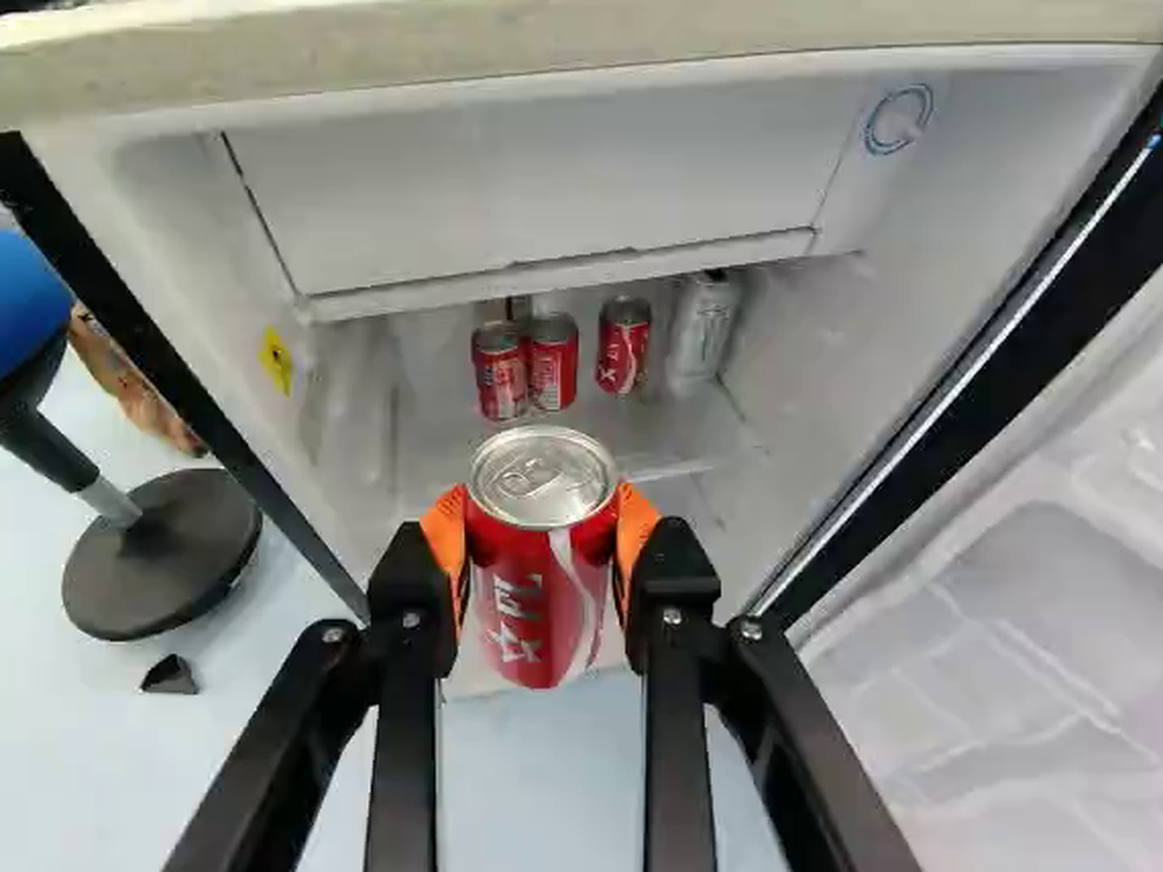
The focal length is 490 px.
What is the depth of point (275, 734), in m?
0.098
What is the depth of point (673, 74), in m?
0.164
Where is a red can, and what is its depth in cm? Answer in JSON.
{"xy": [542, 481], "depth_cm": 17.7}
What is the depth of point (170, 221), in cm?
18.8
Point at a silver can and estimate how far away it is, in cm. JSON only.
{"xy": [709, 294], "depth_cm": 46.7}
